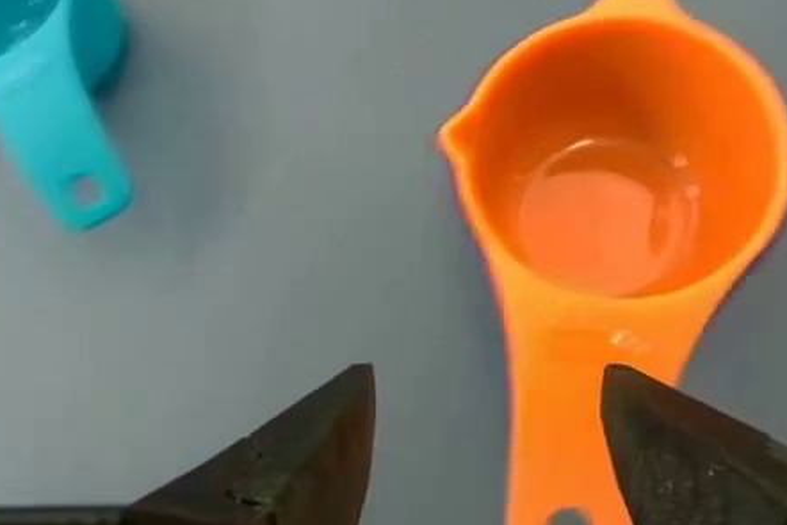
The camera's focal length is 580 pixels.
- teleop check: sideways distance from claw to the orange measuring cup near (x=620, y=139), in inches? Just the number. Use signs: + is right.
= 1.8
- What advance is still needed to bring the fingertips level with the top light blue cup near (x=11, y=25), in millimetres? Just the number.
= 169
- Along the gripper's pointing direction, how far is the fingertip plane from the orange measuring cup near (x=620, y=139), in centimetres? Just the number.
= 8.8
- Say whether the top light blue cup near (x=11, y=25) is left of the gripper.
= Yes.
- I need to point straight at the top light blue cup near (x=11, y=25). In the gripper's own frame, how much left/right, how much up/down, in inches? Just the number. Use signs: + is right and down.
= [-7.6, -3.1]
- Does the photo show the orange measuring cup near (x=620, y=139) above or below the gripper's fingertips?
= Above.
